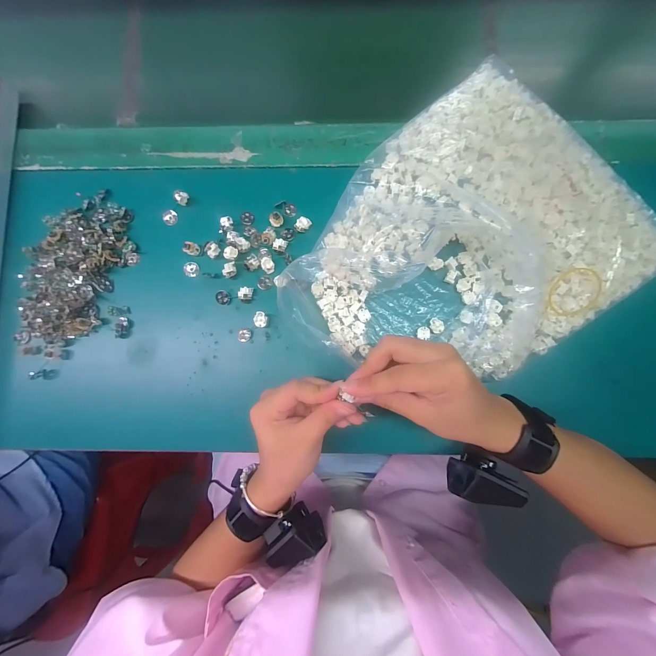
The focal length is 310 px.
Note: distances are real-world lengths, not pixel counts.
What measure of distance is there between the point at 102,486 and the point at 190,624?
1.536ft

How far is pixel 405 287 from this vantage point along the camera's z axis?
326mm

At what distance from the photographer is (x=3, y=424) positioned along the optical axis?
32.6 cm

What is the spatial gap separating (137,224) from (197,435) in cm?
23.8

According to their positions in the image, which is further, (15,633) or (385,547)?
(15,633)

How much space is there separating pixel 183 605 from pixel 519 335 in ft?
1.254

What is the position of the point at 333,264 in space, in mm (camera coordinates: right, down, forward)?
(6, -66, 320)

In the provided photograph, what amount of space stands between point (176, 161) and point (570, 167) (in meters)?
0.413

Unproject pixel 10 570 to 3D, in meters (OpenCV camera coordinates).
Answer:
(-0.426, 0.325, 0.415)

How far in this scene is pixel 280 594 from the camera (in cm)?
24.1

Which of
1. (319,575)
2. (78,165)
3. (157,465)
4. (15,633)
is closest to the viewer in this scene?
(319,575)

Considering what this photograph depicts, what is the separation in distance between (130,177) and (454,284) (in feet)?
1.228

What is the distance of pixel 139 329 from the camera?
1.094 feet

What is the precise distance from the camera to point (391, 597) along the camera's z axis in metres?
0.250

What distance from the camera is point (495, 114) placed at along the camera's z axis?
1.029 feet

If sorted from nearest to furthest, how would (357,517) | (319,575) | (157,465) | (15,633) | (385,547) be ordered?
1. (319,575)
2. (385,547)
3. (357,517)
4. (15,633)
5. (157,465)

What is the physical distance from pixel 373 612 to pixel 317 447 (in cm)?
12.9

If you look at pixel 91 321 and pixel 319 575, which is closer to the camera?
pixel 319 575

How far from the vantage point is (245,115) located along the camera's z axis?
54.0 centimetres

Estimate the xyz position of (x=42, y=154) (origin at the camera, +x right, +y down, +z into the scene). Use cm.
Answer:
(-31.9, -19.5, 34.6)

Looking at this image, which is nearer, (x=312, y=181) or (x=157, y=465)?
(x=312, y=181)

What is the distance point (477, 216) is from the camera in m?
0.322

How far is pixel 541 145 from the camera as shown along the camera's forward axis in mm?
314
